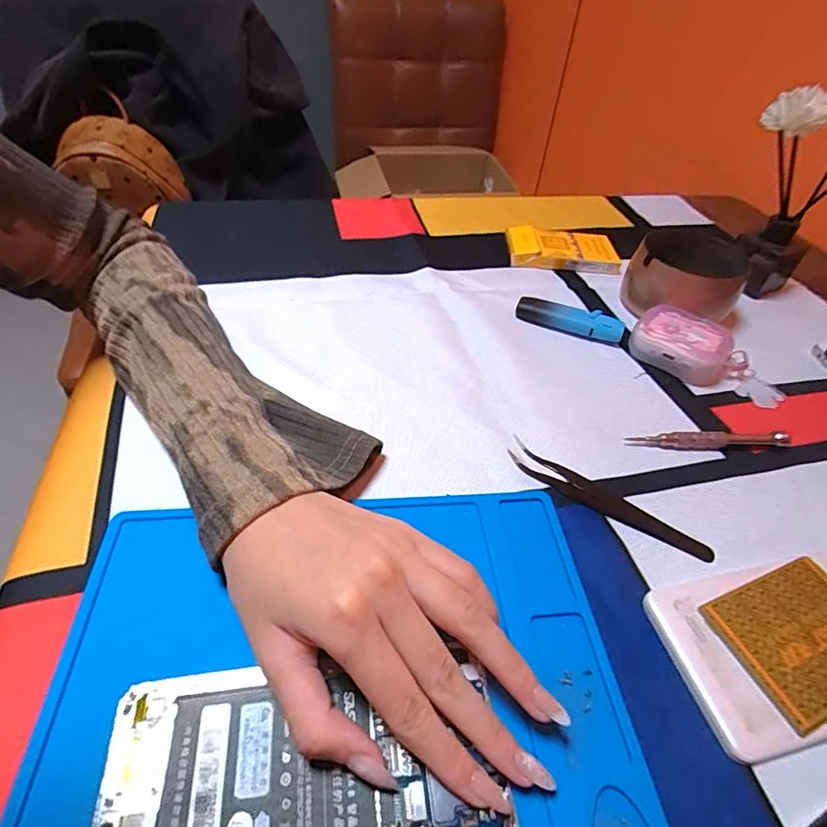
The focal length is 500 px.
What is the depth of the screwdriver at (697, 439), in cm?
31.5
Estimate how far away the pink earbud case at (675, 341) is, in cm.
37.3
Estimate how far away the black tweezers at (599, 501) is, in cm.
27.6
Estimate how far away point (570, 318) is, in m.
0.387
